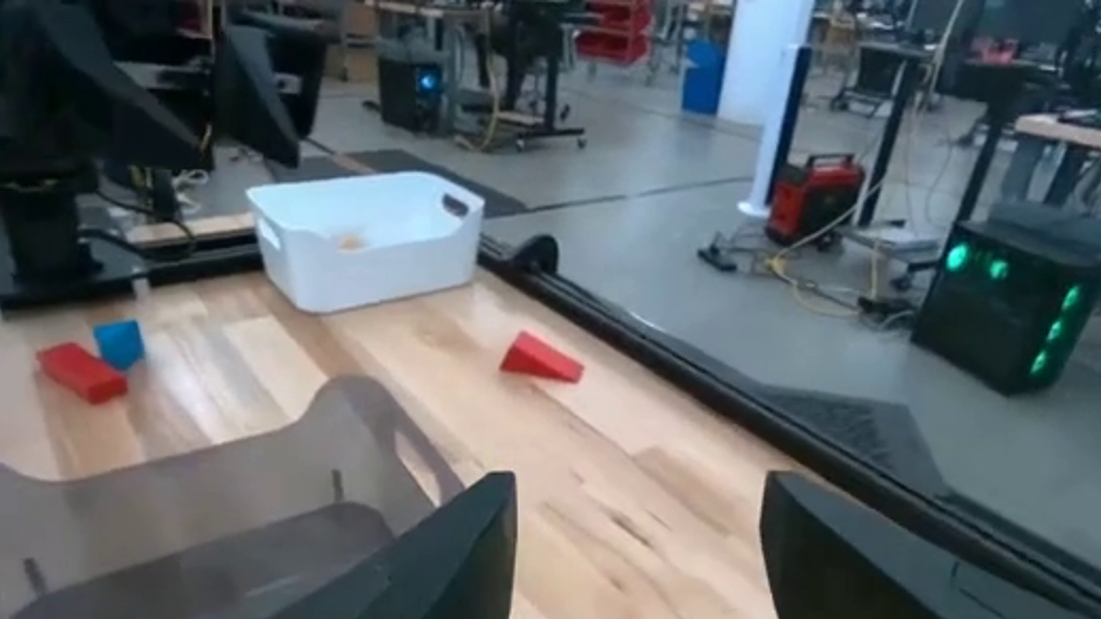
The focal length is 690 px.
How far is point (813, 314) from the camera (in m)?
2.89
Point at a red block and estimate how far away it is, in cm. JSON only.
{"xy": [533, 359], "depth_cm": 55.2}
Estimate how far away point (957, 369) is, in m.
2.58
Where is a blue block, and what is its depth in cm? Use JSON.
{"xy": [117, 338], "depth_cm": 49.9}
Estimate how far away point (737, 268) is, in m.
3.31
